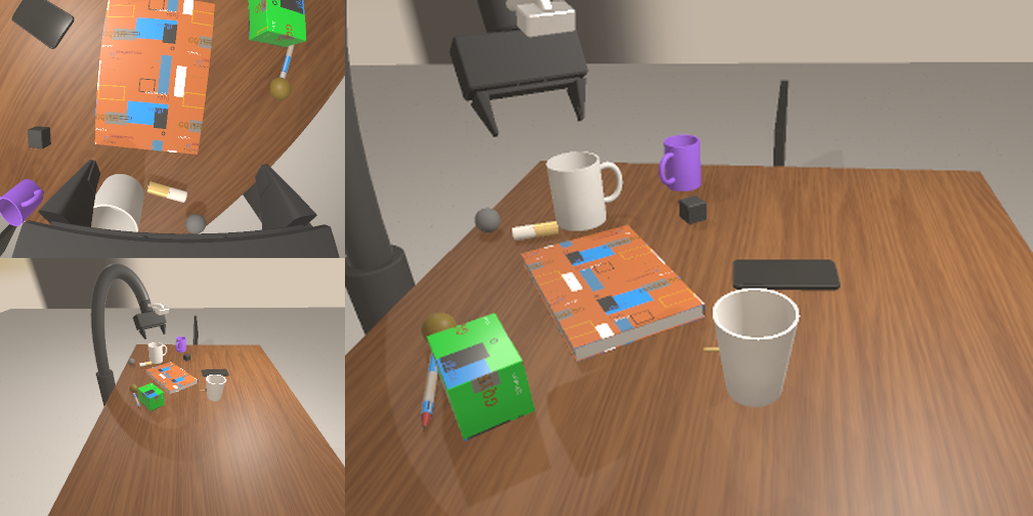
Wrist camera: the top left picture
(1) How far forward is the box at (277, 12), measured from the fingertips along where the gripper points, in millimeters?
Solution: 218 mm.
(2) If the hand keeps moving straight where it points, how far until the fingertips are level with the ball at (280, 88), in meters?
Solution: 0.191 m.
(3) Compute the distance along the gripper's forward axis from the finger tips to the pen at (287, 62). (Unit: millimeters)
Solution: 240 mm.
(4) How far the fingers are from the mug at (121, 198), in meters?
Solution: 0.184 m.
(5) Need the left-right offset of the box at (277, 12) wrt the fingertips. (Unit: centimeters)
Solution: Right by 14.5 cm.
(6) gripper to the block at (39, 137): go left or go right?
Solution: Left.
